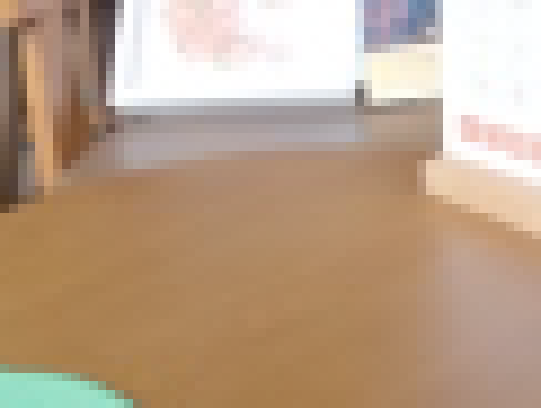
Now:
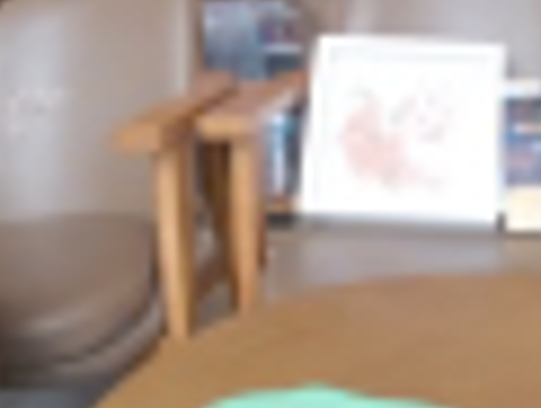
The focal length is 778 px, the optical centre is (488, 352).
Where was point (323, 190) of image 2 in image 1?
[144, 78]
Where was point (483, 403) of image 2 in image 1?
[155, 369]
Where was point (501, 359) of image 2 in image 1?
[220, 285]
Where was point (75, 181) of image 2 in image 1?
out of view
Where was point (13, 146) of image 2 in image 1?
out of view
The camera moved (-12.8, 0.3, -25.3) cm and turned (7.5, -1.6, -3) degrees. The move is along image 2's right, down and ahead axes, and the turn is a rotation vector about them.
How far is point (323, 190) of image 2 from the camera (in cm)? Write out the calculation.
In image 1: (144, 78)
Lens distortion: too large to triangulate
Depth by eye ~ 112.7 cm
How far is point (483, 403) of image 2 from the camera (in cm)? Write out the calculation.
In image 1: (155, 369)
Lens distortion: too large to triangulate
Depth by eye ~ 56.3 cm
